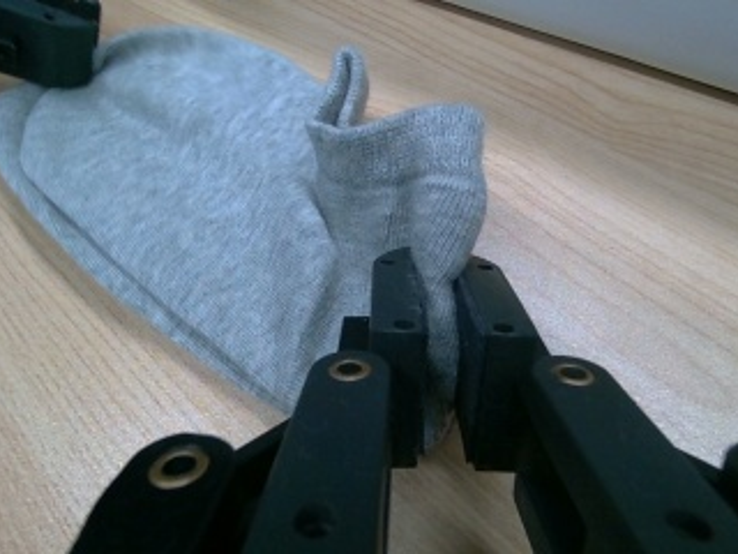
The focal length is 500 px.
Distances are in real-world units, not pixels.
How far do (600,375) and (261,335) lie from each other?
2.45 inches

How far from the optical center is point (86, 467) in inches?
4.39

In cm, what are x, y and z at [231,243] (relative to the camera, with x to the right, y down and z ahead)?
(-3.1, -0.8, 11.5)

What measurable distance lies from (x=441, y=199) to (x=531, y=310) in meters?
0.038

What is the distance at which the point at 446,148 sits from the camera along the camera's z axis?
9.4 cm

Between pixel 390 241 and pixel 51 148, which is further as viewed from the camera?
pixel 51 148

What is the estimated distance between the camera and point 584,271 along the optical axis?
0.114 m

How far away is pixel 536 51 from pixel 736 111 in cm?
6.0

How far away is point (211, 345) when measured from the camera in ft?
0.337

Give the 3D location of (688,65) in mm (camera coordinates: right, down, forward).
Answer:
(87, -57, 131)

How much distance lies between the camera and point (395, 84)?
159mm

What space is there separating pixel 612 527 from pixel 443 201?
6.0 cm

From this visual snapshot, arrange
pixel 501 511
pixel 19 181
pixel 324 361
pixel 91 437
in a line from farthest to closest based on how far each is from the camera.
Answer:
pixel 19 181 > pixel 91 437 > pixel 501 511 > pixel 324 361

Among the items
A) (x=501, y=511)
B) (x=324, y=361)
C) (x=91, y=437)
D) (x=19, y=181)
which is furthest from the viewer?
(x=19, y=181)

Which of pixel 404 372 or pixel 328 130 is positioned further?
pixel 328 130

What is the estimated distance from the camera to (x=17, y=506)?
11.0 centimetres

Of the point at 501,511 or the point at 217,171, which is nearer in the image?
the point at 501,511

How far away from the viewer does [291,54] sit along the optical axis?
0.579 feet

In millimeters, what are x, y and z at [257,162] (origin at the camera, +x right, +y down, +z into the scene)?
(-28, -29, 128)

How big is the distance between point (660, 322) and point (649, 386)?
0.015 m

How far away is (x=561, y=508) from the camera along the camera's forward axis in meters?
0.061

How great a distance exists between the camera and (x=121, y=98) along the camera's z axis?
0.516ft

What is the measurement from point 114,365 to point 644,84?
16.2 centimetres
